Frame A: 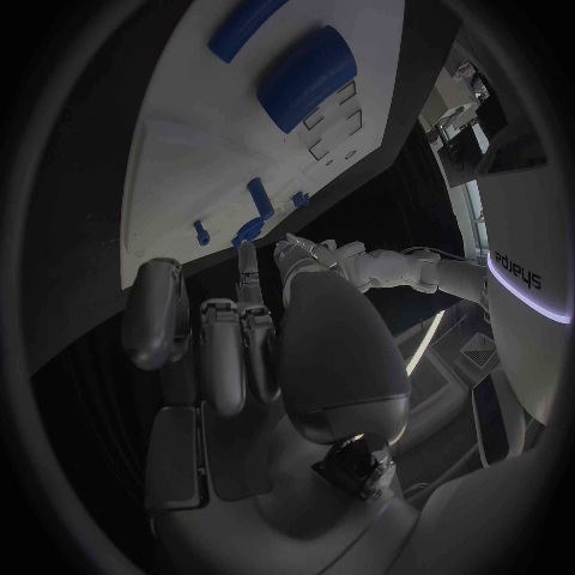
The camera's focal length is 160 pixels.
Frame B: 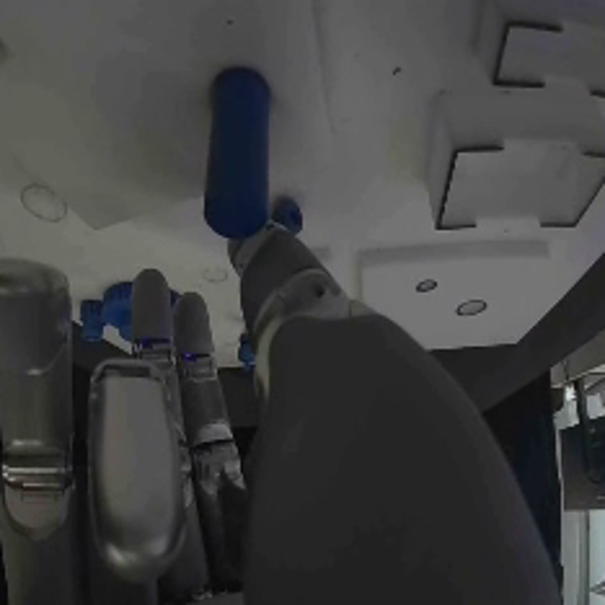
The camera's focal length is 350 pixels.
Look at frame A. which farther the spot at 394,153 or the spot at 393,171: the spot at 393,171
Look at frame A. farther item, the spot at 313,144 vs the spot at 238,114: the spot at 313,144
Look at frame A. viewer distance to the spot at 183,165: 0.09 m
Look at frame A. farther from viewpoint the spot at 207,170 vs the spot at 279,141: the spot at 279,141
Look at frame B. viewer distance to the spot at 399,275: 0.20 m
